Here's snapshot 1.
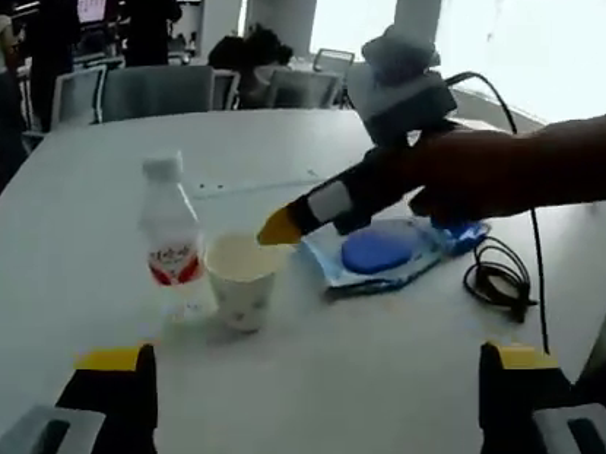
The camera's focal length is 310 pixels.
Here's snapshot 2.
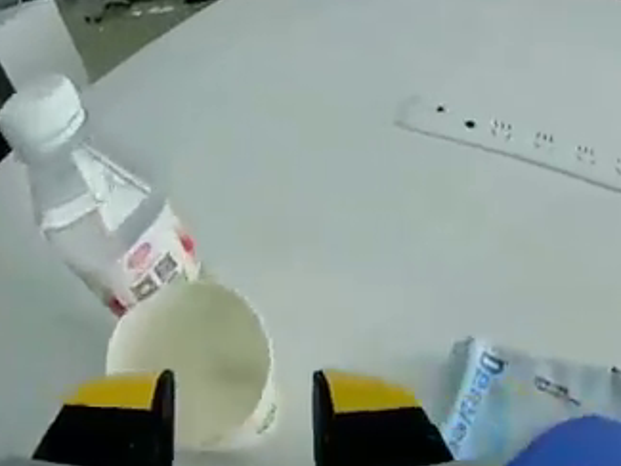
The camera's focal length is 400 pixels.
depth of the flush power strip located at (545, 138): 331 mm.
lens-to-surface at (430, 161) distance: 330 mm.
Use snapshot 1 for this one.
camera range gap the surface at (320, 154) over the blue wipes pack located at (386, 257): 278 mm.
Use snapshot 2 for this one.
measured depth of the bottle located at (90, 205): 148 mm.
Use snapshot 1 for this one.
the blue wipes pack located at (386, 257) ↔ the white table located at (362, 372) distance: 160 mm.
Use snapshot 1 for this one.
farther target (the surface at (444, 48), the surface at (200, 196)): The surface at (444, 48).
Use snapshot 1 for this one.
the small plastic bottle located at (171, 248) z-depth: 247 mm.
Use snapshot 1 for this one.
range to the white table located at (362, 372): 265 mm.
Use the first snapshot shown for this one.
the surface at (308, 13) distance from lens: 3823 mm.
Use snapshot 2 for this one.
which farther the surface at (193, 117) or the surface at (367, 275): The surface at (193, 117).
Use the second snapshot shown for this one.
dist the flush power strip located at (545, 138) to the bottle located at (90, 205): 373 mm.
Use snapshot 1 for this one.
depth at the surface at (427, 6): 2237 mm.
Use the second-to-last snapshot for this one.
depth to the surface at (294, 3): 3993 mm.
